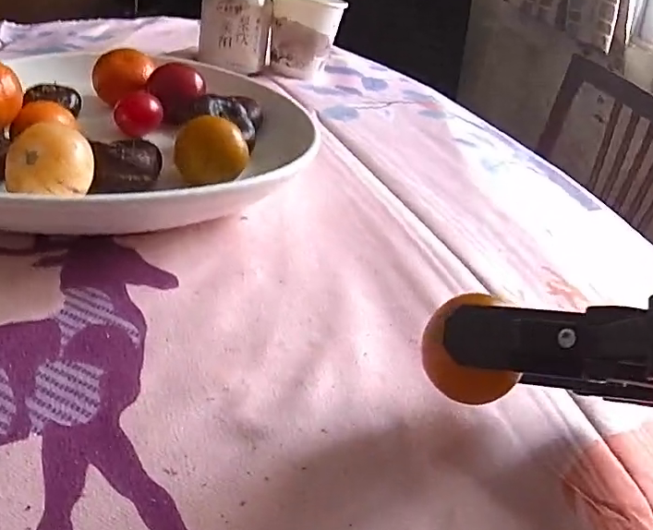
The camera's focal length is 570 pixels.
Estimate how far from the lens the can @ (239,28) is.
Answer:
49.3 cm
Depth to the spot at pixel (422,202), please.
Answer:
35.6 cm
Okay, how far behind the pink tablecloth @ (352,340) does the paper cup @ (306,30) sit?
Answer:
28.2 cm
